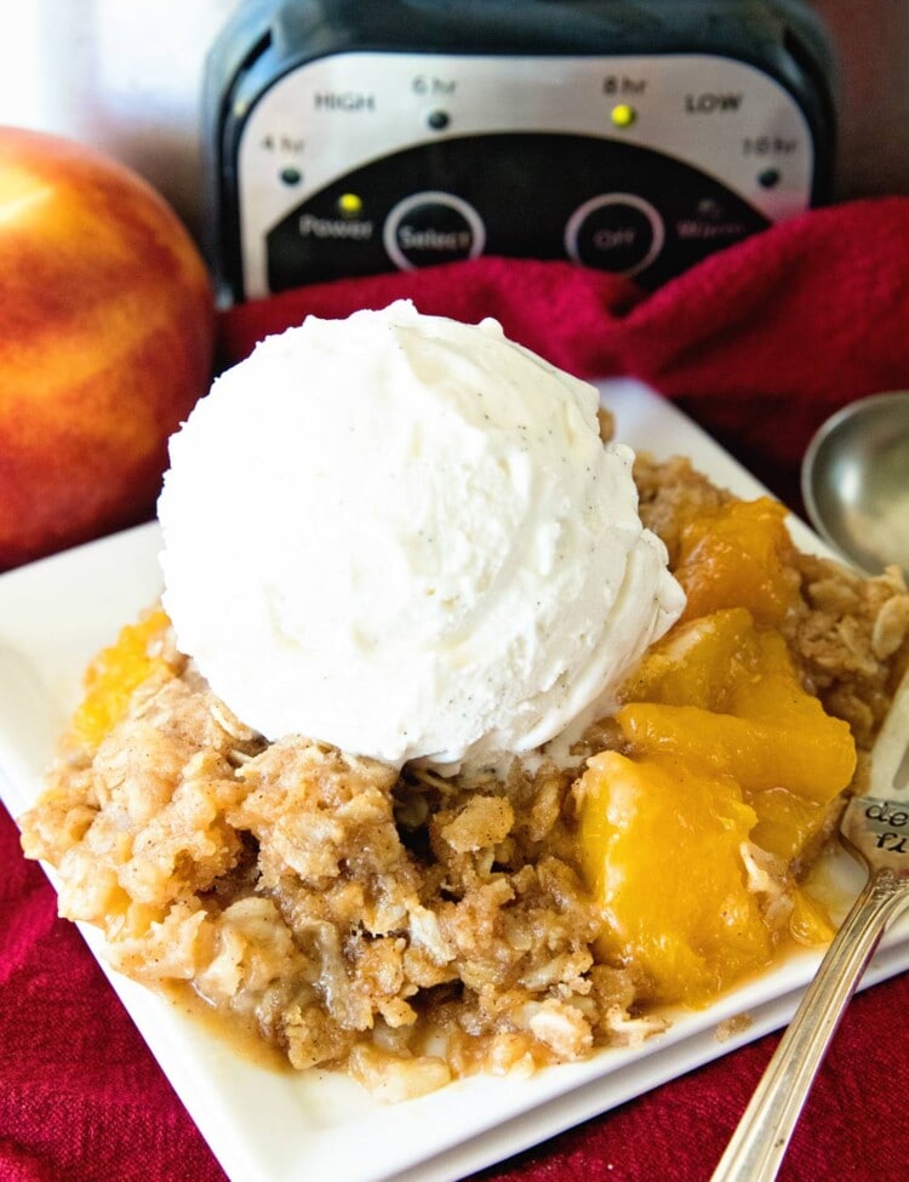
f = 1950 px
**Question:** Can u tell how long the slow cooker control panel at (512, 164) is
**Answer:** 9.7 cm

**Question:** Could you tell me the width of the scoop of vanilla ice cream?
**Answer:** 6.4 cm

**Question:** Jaw opening for the peach chunk at (672, 875)?
**Answer:** 2.0 cm

**Question:** which is nearer, the scoop of vanilla ice cream or the slow cooker control panel at (512, 164)
**Answer:** the scoop of vanilla ice cream

